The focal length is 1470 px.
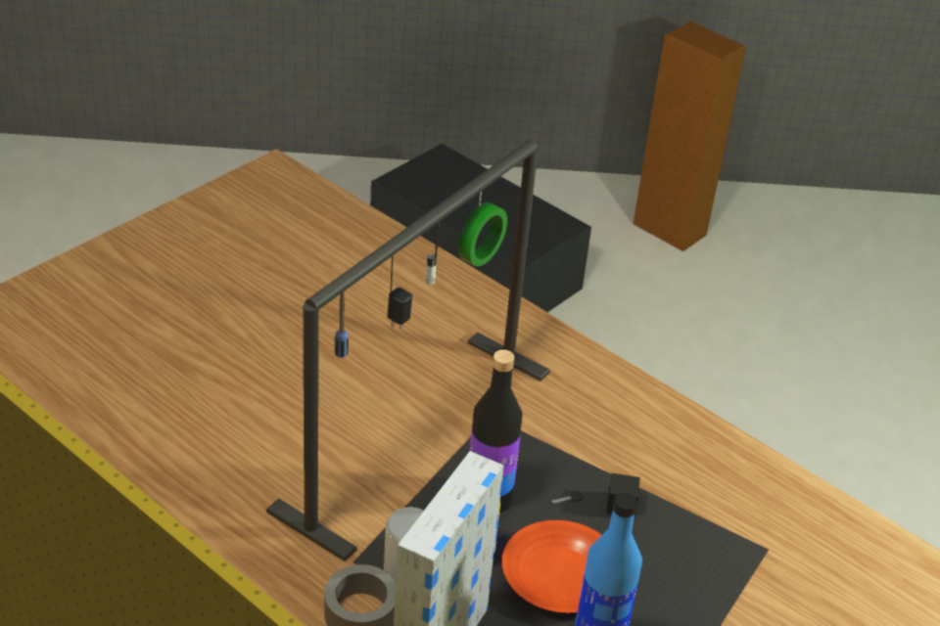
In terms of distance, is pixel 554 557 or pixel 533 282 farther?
pixel 533 282

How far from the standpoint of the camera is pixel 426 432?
8.106ft

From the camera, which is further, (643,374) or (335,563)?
(643,374)

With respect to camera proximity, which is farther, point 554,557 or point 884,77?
point 884,77

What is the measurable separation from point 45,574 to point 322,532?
0.416 m

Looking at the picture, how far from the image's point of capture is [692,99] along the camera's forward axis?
4223 mm

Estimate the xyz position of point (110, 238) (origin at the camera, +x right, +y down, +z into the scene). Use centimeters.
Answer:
(-69.5, -14.5, 283.0)

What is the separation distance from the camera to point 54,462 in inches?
74.67

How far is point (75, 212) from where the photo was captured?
446.4cm

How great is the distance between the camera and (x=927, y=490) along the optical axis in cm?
378.2

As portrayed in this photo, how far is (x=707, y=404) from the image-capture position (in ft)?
13.063

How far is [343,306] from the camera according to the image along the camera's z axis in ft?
6.764

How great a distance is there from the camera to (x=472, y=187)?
2227mm

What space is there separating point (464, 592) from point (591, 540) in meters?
0.319

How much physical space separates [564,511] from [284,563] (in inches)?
17.91

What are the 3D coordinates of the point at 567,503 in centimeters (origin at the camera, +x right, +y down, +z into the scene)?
(15.7, 30.7, 236.4)

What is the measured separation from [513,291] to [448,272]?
0.319m

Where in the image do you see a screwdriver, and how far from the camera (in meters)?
[342, 334], 2.092 meters
